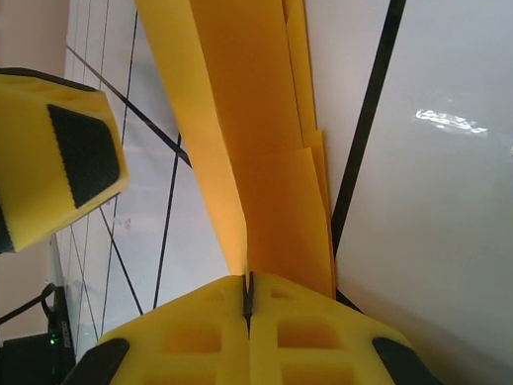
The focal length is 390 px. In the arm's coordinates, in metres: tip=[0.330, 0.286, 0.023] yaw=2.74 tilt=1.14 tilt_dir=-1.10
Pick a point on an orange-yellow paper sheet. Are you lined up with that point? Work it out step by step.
Orange-yellow paper sheet: pixel (226, 37)
Spot straight below the gripper: (294, 290)
Gap right in the picture ≈ -0.008 m
Gap up in the picture ≈ 0.069 m
Picture right, in the arm's axes = (cos(yaw), sin(yaw)) = (cos(2.74), sin(2.74)) = (-0.920, 0.391)
Picture up, in the arm's axes = (-sin(yaw), cos(yaw)) = (-0.391, -0.920)
Move = gap right × picture right + gap up × picture up = -0.008 × (-0.920, 0.391) + 0.069 × (-0.391, -0.920) = (-0.020, -0.067) m
Target = tip + move = (0.330, 0.286) + (-0.020, -0.067) = (0.310, 0.219) m
Distance to move = √((-0.020)² + (-0.067)²) = 0.070 m
Lined up (within 0.02 m)? 0.070 ≥ 0.02, so no
